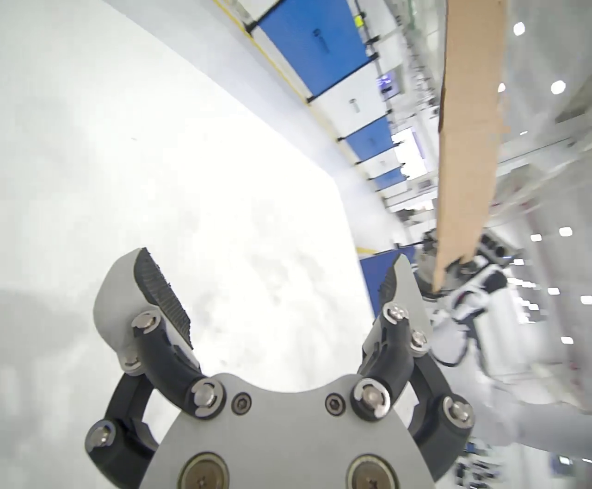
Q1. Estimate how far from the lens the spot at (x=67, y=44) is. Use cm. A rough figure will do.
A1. 18 centimeters

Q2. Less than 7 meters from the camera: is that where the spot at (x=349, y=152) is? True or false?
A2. True

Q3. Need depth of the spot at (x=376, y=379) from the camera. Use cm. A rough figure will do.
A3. 7 centimeters

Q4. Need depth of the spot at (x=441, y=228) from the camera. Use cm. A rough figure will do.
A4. 26 centimeters

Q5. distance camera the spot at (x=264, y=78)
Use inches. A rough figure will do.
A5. 94 inches

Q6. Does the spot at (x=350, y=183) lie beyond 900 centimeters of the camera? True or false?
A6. False

